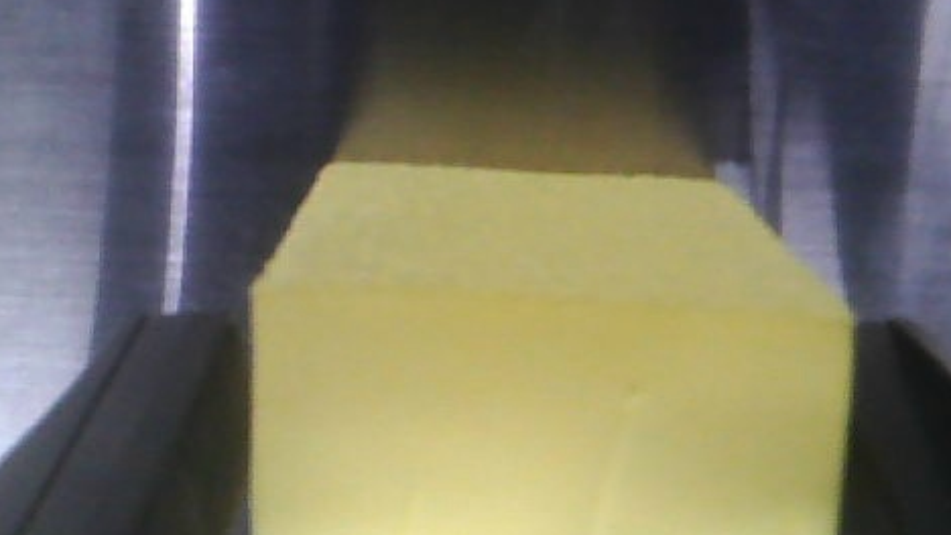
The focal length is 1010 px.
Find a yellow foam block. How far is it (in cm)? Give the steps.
Position in the image: (553, 397)
Edge pixels: (255, 403), (846, 403)
Size in pixels = 846 - 255 = 591 px
Real size: about 5.3 cm
Depth = focal length * real size / size in pixels = 1010 * 5.3 / 591 = 9.1 cm
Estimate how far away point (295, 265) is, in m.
0.10
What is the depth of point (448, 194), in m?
0.13
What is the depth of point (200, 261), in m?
0.14
